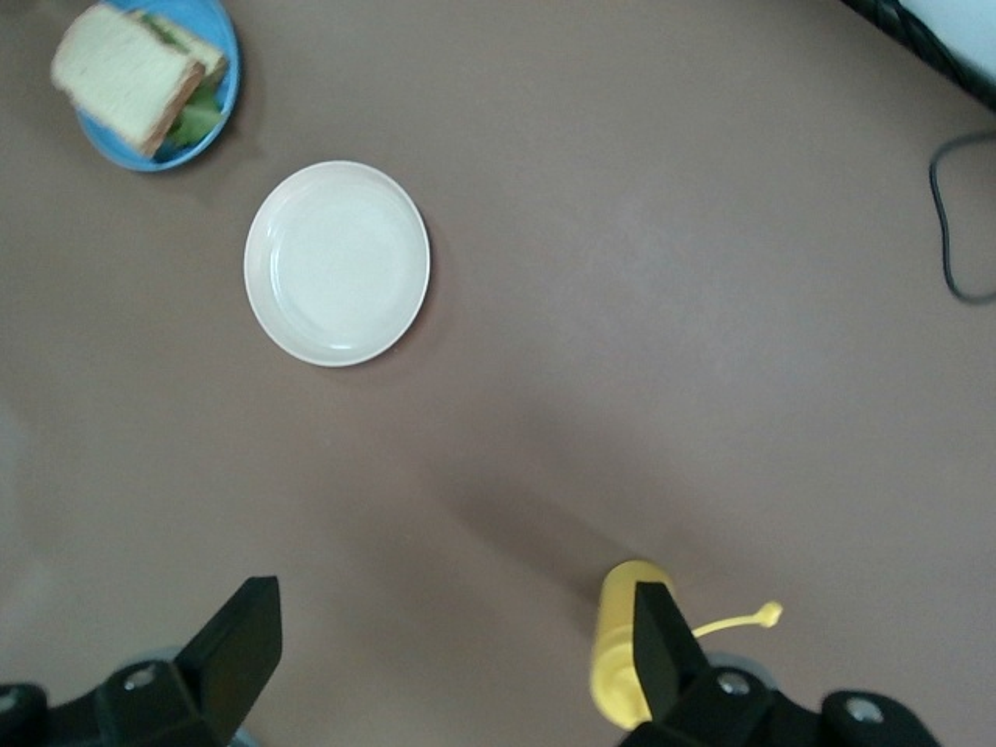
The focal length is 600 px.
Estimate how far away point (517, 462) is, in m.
0.578
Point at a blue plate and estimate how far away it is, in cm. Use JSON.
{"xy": [109, 143], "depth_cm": 64.2}
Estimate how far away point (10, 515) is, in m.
0.717
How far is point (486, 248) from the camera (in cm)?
57.7
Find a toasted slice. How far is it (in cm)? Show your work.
Position in the image: (119, 73)
Edges: (62, 38), (177, 112)
Apparent size = √((177 - 62)² + (112 - 38)²) = 137 px
True size ≈ 13.2 cm
Depth = focal length · true size / apparent size = 600 · 13.2 / 137 = 57.8 cm
